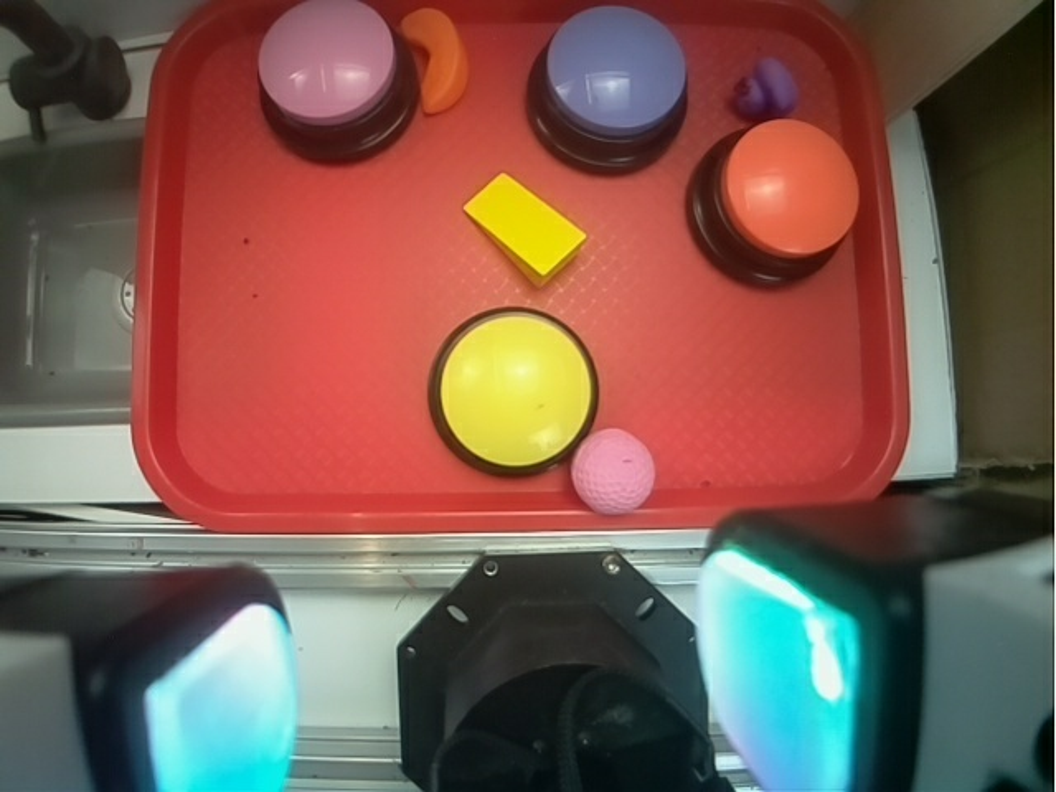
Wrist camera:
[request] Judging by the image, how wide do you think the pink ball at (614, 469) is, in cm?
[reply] I'd estimate 4.2 cm.
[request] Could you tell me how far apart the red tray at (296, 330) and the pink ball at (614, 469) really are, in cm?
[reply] The distance is about 18.2 cm.
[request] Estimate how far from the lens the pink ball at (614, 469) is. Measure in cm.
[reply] I'd say 25.9 cm.
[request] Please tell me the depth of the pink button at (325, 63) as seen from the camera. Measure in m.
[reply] Close to 0.263 m.
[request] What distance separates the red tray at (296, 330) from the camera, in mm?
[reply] The camera is 291 mm from the red tray at (296, 330).
